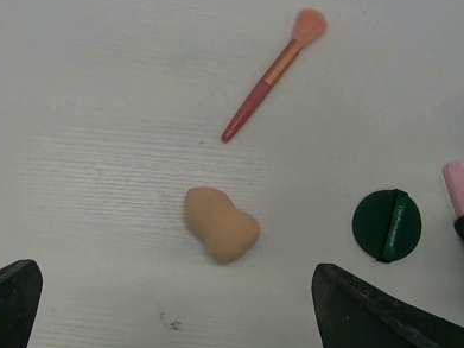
**Question:** How far left or right of the fingertips is the pink powder brush at (310, 26)? No need to be exact.
**Answer:** 9 cm to the right

**Question:** How far back from the lens is the dark-green disc? No need to be exact.
**Answer:** 33 cm

**Question:** How far should I advance the hand so its fingertips are level with the pink powder brush at (310, 26)? No need to be exact.
**Answer:** 24 cm

**Question:** Is the dark-green disc to the gripper's left or to its right?
**Answer:** Right

